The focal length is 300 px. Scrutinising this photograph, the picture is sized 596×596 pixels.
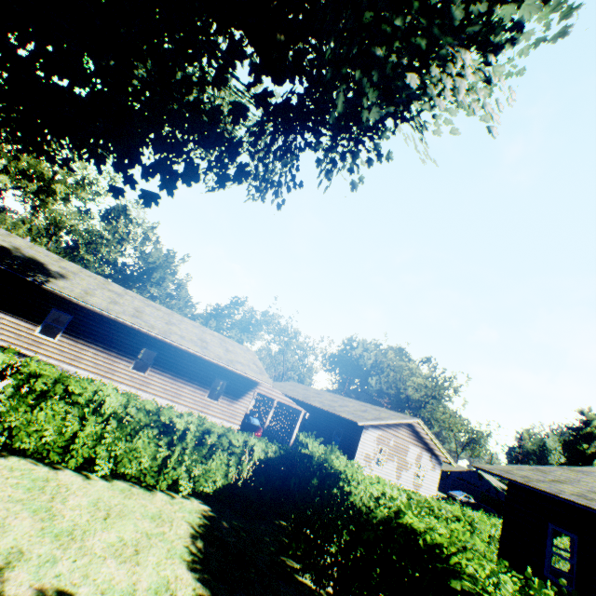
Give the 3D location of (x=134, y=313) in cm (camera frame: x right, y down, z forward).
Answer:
(-1026, 96, 1870)

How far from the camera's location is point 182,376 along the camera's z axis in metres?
19.3

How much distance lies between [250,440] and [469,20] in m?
13.8

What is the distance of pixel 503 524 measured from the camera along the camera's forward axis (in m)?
12.3

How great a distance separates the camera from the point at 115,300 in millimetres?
19016

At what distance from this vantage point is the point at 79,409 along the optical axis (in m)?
8.32

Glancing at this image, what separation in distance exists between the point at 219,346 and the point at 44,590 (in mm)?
17868

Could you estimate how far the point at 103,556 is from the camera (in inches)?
223

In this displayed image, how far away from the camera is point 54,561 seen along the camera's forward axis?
511 cm

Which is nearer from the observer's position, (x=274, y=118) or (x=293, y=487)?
(x=274, y=118)

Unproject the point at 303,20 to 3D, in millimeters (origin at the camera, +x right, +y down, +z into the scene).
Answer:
(149, -8077, 8688)

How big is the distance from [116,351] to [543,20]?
22.1 m

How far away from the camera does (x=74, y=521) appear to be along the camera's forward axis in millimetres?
6297

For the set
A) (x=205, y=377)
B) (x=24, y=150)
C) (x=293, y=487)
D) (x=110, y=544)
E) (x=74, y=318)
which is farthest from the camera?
(x=205, y=377)

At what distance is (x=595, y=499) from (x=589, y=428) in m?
68.2

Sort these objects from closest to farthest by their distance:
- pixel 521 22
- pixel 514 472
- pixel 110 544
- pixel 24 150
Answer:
pixel 110 544 → pixel 521 22 → pixel 24 150 → pixel 514 472

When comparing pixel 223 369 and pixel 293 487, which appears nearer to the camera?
pixel 293 487

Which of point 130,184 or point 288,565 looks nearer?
point 288,565

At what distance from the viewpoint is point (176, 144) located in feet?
31.4

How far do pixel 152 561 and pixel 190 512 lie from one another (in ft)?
8.94

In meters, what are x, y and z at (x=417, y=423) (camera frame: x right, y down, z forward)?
(10.40, 10.89, 25.91)

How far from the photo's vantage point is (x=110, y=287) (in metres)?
20.9

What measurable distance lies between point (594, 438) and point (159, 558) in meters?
79.0
